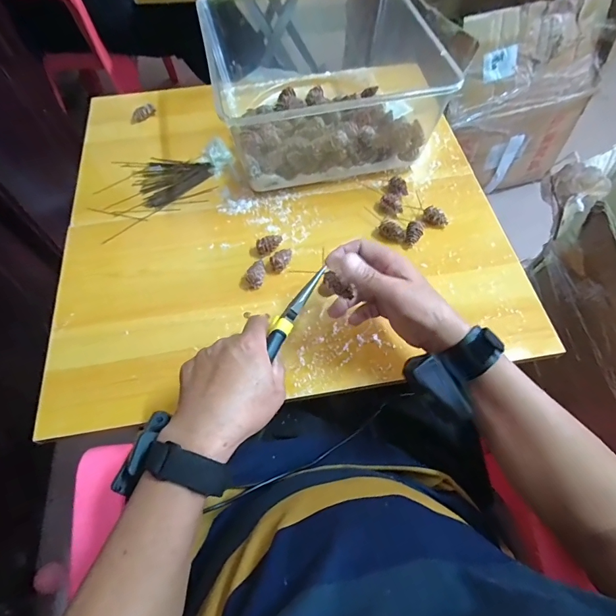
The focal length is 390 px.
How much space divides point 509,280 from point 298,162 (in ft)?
1.03

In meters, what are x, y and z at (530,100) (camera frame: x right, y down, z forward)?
(0.537, -0.502, 0.948)

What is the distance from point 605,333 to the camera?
535 millimetres

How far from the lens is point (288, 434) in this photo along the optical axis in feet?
1.53

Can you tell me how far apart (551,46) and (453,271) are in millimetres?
757

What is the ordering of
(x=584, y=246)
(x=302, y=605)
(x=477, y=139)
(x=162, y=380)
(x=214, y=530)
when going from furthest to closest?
(x=477, y=139)
(x=584, y=246)
(x=162, y=380)
(x=214, y=530)
(x=302, y=605)

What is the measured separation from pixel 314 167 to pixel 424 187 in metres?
0.17

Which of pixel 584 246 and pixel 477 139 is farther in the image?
pixel 477 139

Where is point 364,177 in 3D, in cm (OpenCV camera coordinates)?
(8.5, -19.8, 59.3)

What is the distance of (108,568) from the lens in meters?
0.26

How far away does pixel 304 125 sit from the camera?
0.59 metres

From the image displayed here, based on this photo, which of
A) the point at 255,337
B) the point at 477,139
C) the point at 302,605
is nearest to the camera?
the point at 302,605

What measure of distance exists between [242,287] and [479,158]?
85.3cm

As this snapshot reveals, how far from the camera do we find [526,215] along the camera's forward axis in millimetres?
1211

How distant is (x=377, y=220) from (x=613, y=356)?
0.36 m

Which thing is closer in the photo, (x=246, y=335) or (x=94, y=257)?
(x=246, y=335)

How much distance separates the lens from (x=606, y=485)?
32.6cm

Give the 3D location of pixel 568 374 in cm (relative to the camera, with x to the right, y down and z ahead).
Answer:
(38.3, 9.8, 57.5)

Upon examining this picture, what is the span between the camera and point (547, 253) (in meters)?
0.68

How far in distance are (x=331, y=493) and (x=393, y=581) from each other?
0.302 ft

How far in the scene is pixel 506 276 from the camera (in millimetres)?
497

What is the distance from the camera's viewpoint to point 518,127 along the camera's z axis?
3.220 ft

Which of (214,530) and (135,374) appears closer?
(214,530)
